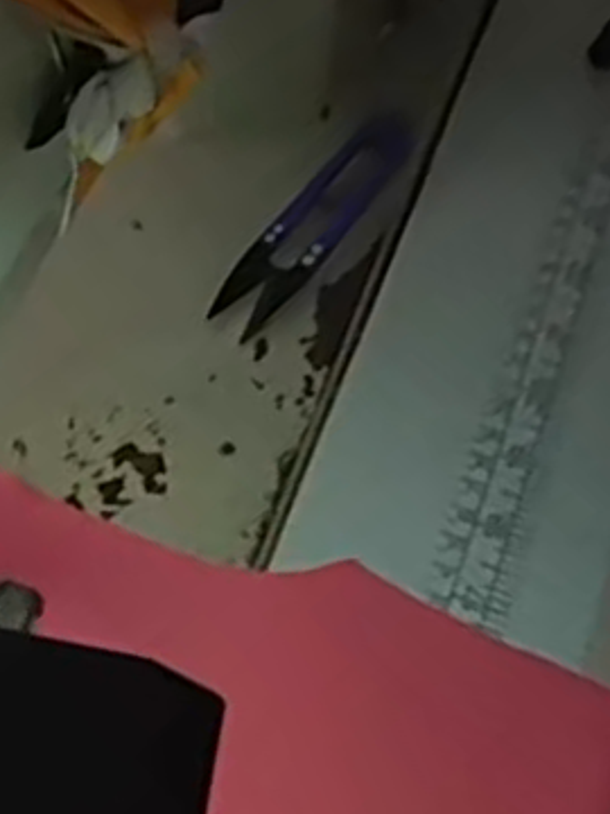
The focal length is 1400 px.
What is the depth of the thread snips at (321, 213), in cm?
48.2
